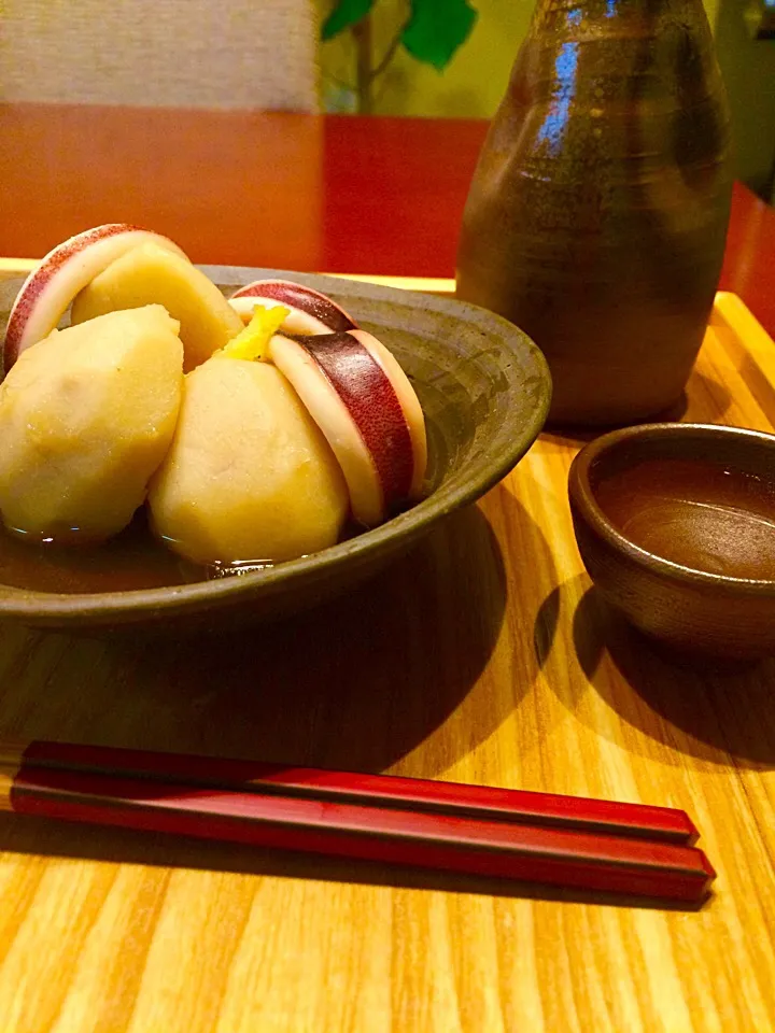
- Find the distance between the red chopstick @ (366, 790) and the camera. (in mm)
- approx. 260 mm
